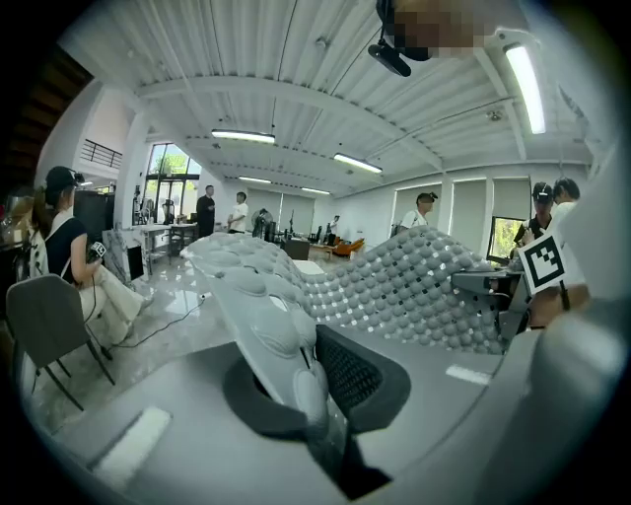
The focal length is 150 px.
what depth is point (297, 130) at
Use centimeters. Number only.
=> 240.0
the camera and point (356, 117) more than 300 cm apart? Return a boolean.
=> false
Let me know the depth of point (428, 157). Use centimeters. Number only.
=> 215.0
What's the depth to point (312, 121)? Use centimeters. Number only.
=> 208.9
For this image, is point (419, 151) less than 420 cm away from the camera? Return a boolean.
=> true
